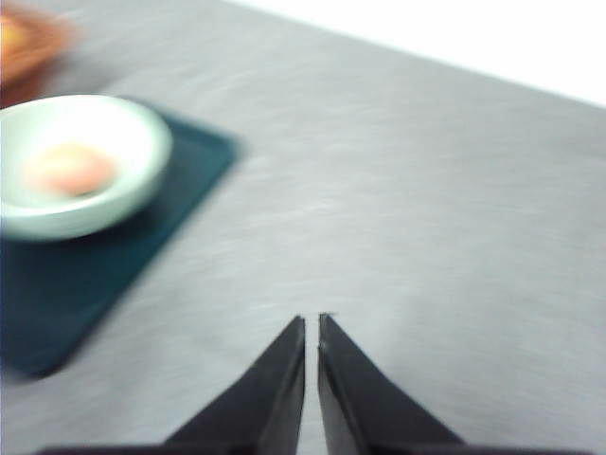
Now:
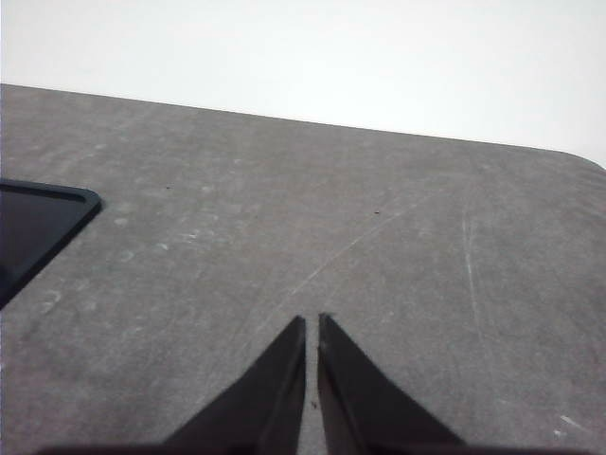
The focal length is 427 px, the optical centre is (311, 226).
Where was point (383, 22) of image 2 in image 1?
out of view
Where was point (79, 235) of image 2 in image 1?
[219, 188]
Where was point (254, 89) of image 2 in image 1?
[398, 19]
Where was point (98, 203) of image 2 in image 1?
[238, 151]
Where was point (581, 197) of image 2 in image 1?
out of view
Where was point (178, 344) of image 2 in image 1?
hidden
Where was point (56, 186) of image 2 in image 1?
[200, 127]
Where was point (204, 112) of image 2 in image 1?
[340, 38]
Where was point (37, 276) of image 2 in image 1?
[185, 229]
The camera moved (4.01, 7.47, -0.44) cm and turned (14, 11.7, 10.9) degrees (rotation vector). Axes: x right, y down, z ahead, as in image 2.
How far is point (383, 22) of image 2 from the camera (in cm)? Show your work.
Match in image 1: out of view, so can't triangulate
Depth by eye ≈ 62.7 cm
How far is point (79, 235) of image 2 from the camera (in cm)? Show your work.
Match in image 1: (219, 188)
Lens distortion: small
With the camera's turn undone = (219, 188) rotated by (-14, -11.7, -10.9) degrees = (124, 322)
Parallax in y = 322 - 235 = 87 px
Pixels from centre = 322 - 226 = 96 px
Depth = (focal length · move down - pixels from centre · move ahead) / parallax = (427 · 7.47 - 96 · (-0.44)) / 87 = (3189.69 - (-42.24)) / 87 = 3231.93 / 87 = 37.1 cm
